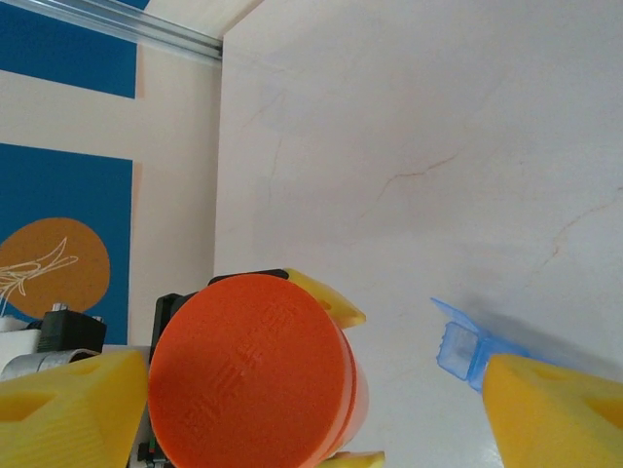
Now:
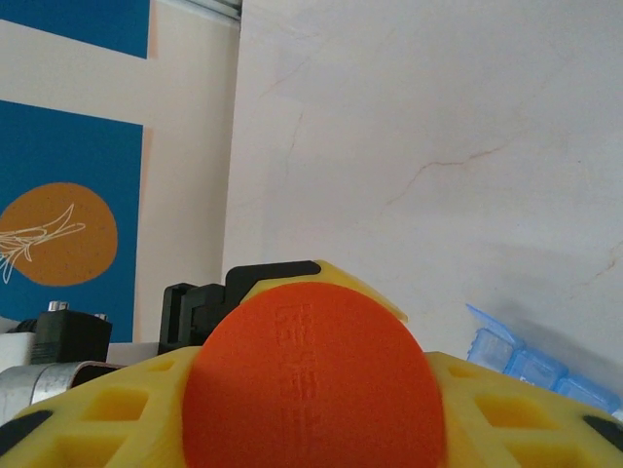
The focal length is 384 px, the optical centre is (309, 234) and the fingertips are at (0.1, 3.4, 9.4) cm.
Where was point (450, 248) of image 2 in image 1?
[418, 251]
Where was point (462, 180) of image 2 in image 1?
[424, 189]
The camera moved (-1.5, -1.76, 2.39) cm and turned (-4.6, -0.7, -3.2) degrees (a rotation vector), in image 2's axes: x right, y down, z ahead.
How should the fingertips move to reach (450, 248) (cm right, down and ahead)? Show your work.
Match in image 1: (418, 251)
Lens distortion: small
Corrected for the turn = (418, 251) rotated by (4.6, 0.7, 3.2) degrees = (423, 226)
Parallax in x = 423 - 450 = -27 px
Pixels from centre = 423 - 309 = 114 px
Depth = (focal length × move right - pixels from centre × move ahead) / parallax = (384 × (-1.5) - 114 × 2.39) / (-27) = (-576 - 272.46) / (-27) = -848.46 / (-27) = 31.4 cm
Right of the camera = (x - centre x) × depth / focal length = (450 - 309) × 31.4 / 384 = 11.5 cm
Down from the camera = (y - centre y) × depth / focal length = (248 - 234) × 31.4 / 384 = 1.1 cm
Offset = (right, down, depth) - fingertips = (11.5, 1.1, 31.4) - (0.1, 3.4, 9.4) = (11.4, -2.3, 22.0) cm
Between the fingers? no
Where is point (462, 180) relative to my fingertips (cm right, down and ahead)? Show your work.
Match in image 1: (424, 189)
Lens distortion: small
Corrected for the turn = (424, 189) rotated by (4.6, 0.7, 3.2) degrees = (434, 164)
Parallax in x = 434 - 462 = -28 px
Pixels from centre = 434 - 309 = 125 px
Depth = (focal length × move right - pixels from centre × move ahead) / parallax = (384 × (-1.5) - 125 × 2.39) / (-28) = (-576 - 298.75) / (-28) = -874.75 / (-28) = 31.2 cm
Right of the camera = (x - centre x) × depth / focal length = (462 - 309) × 31.2 / 384 = 12.4 cm
Down from the camera = (y - centre y) × depth / focal length = (180 - 234) × 31.2 / 384 = -4.4 cm
Offset = (right, down, depth) - fingertips = (12.4, -4.4, 31.2) - (0.1, 3.4, 9.4) = (12.3, -7.8, 21.8) cm
Between the fingers? no
